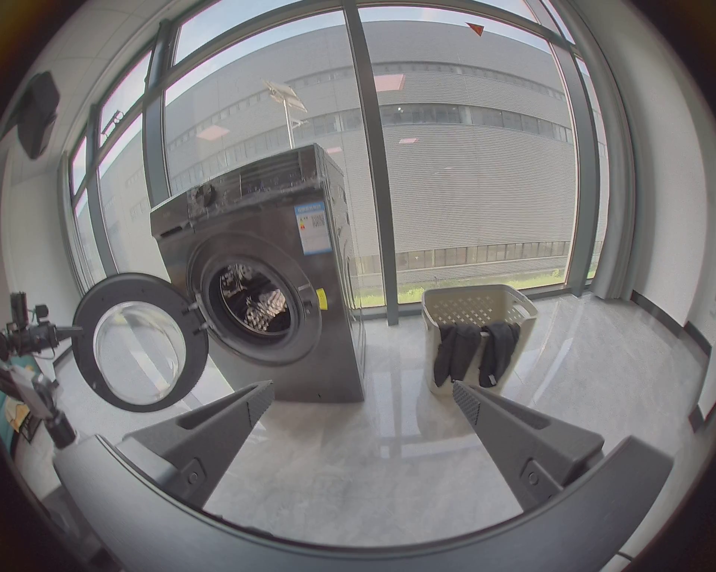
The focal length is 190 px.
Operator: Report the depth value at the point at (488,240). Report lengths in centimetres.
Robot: 101.3 cm.
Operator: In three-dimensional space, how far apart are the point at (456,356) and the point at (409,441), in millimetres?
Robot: 340 mm.
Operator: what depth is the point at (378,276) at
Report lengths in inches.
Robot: 45.0 in.
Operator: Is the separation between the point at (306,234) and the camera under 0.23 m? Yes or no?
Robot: No.
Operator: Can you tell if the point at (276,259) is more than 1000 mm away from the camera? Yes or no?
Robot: No.
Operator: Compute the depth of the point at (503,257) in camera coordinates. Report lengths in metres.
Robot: 1.057 m.
